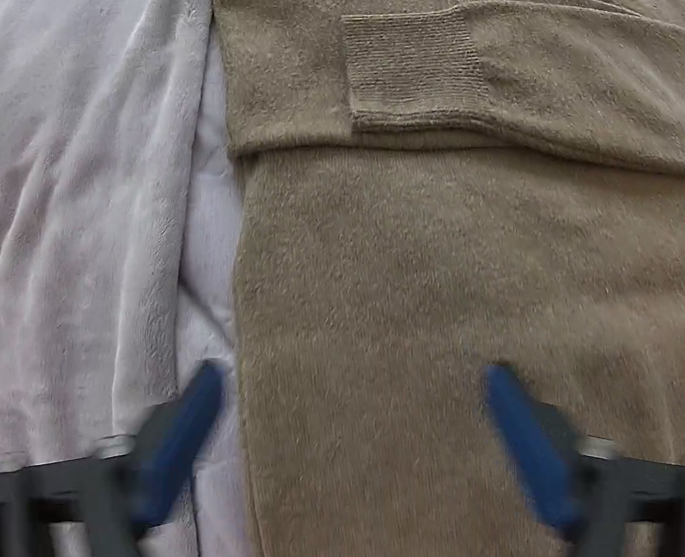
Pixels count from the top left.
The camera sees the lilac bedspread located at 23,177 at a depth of 190 millimetres.
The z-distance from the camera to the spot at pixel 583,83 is 199 millimetres.
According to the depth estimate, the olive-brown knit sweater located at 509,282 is 182 millimetres from the camera.
